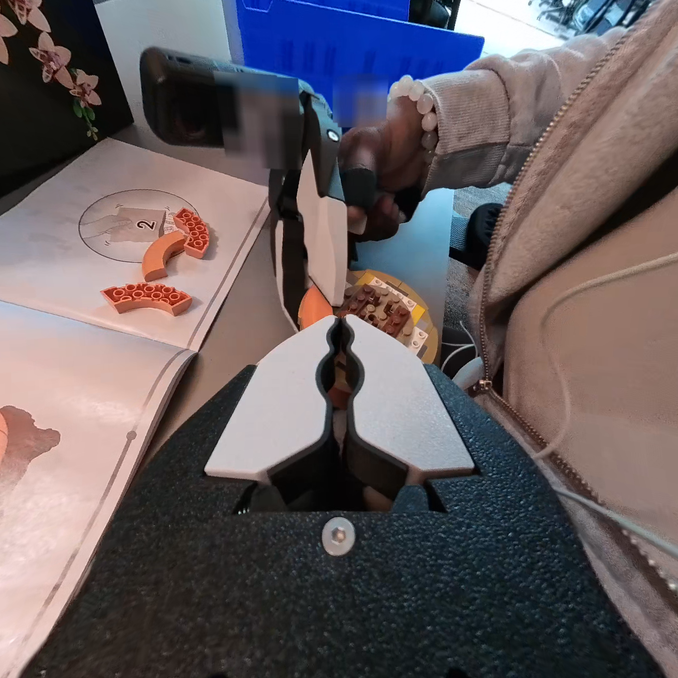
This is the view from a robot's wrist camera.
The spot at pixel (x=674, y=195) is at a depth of 126 mm.
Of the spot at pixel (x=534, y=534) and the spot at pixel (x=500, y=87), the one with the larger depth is the spot at pixel (x=500, y=87).
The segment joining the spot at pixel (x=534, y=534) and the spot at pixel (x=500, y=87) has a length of 288 mm.
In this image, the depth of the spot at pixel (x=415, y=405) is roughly 80 mm.
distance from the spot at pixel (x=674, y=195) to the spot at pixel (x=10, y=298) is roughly 373 mm
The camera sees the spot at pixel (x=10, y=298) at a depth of 189 mm.
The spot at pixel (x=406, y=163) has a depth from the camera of 219 mm.
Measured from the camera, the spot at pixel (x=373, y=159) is 192 mm away.
